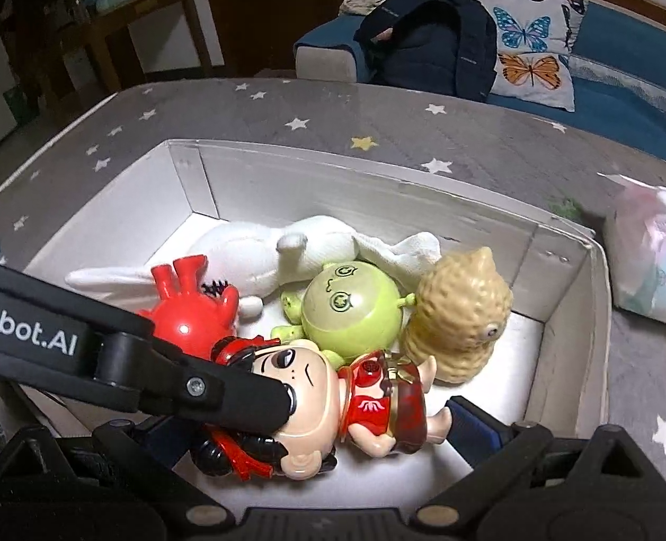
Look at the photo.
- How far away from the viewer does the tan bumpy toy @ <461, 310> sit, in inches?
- About 5.8 inches.
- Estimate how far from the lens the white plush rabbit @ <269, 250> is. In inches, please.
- About 8.2 inches.
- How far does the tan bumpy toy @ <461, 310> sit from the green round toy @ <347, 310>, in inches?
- About 2.0 inches.
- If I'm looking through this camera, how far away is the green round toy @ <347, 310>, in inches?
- About 6.7 inches.
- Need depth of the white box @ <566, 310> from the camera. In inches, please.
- About 7.0 inches.
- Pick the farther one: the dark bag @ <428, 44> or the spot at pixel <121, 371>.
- The dark bag @ <428, 44>.
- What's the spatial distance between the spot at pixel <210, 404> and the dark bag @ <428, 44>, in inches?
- About 46.2 inches.
